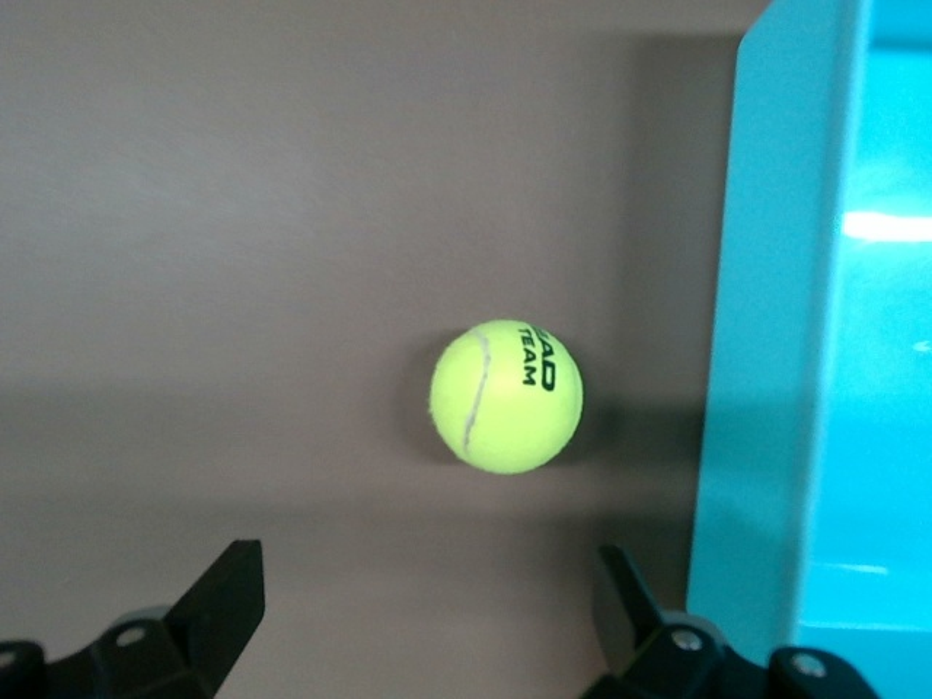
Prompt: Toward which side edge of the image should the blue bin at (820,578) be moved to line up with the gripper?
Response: Left.

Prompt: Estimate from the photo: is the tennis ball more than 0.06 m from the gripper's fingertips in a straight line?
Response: Yep.

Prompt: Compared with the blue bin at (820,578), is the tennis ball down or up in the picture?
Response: Up.

